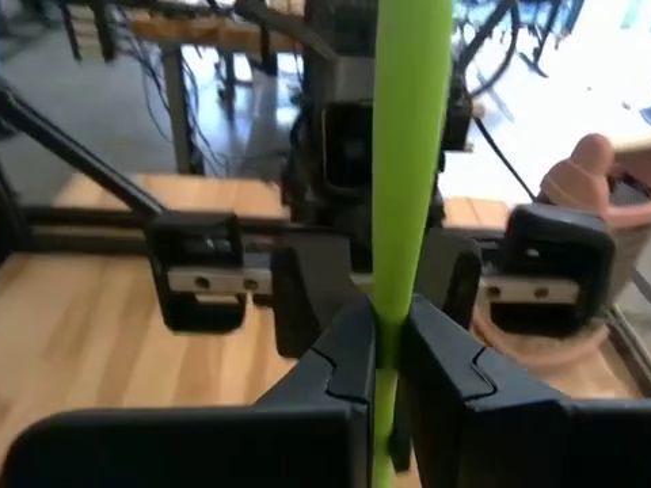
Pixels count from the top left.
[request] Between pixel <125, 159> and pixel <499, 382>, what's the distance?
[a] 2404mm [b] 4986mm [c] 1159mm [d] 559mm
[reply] [a] 2404mm
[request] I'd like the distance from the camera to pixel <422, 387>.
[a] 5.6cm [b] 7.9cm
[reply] [b] 7.9cm
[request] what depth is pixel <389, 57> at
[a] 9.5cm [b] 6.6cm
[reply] [b] 6.6cm
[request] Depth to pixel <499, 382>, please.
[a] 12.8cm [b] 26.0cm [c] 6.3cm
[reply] [c] 6.3cm
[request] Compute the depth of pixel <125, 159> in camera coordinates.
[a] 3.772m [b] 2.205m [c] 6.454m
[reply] [b] 2.205m
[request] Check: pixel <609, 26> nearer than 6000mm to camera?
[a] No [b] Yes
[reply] [b] Yes
